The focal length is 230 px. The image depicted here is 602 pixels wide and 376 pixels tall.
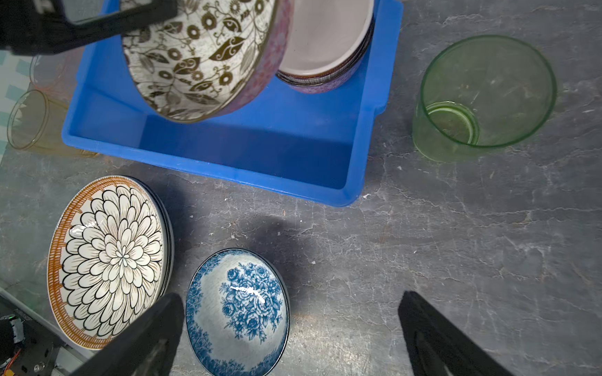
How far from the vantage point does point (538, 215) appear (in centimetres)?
23.3

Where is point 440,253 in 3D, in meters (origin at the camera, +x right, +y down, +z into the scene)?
(0.142, 0.063, 0.248)

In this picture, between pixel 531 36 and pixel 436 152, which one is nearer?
pixel 436 152

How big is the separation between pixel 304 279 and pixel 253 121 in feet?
0.660

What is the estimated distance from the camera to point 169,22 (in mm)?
156

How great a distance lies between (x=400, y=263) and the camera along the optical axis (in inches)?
10.07

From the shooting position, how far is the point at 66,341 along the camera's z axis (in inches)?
14.02

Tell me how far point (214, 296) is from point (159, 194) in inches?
6.81

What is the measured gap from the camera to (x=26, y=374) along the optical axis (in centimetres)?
35.2

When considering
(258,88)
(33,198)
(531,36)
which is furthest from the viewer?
(33,198)

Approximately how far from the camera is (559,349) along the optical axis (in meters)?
0.219

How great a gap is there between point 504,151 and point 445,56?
12.9 centimetres

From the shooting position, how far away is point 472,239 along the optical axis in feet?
0.797

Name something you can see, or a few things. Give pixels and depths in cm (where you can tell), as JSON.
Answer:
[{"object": "pale-lined bowl", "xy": [327, 25], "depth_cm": 23.5}, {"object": "blue floral bowl", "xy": [238, 312], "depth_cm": 27.8}, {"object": "petal-pattern plate", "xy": [109, 259], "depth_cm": 33.2}, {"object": "bright blue plastic bin", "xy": [216, 172], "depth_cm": 21.1}, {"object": "green cup", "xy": [482, 97]}]

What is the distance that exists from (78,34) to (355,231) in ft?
0.875

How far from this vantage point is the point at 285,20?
11.3 centimetres

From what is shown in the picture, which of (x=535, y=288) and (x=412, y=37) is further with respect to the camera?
(x=412, y=37)

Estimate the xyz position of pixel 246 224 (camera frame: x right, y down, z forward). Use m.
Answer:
(-0.073, 0.044, 0.304)
